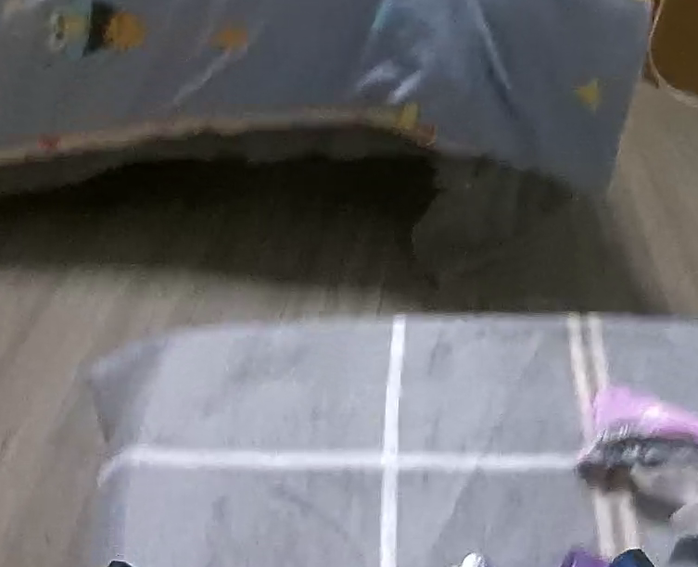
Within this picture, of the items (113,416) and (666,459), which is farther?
(113,416)

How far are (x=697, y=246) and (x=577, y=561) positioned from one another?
769mm

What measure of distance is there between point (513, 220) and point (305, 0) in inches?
15.27

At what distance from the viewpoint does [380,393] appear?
32.4cm

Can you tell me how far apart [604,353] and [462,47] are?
0.356m

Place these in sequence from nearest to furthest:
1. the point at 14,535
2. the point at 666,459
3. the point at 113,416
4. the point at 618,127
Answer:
1. the point at 666,459
2. the point at 113,416
3. the point at 14,535
4. the point at 618,127

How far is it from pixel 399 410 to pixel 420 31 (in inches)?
16.24

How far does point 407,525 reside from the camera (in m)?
0.264

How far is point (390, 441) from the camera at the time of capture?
301 millimetres

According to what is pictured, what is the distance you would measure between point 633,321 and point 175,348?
1.010 ft

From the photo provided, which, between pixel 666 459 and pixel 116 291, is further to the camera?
pixel 116 291

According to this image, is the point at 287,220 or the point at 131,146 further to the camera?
the point at 287,220

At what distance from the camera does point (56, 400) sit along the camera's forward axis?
616mm

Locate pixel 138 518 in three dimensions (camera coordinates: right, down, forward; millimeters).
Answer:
(-113, 119, 267)

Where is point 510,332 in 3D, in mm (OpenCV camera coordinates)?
(103, 29, 355)

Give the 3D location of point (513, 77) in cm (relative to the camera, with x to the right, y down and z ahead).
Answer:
(16.6, -22.2, 55.5)

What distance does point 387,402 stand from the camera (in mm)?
319

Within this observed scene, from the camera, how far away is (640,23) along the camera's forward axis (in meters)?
0.507

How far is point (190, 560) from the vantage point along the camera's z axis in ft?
0.823

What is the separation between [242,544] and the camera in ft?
0.847

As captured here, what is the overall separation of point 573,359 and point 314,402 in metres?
0.163

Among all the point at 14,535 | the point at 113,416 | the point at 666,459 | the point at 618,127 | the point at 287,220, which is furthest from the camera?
the point at 287,220

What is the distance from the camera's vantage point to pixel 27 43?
64.6cm
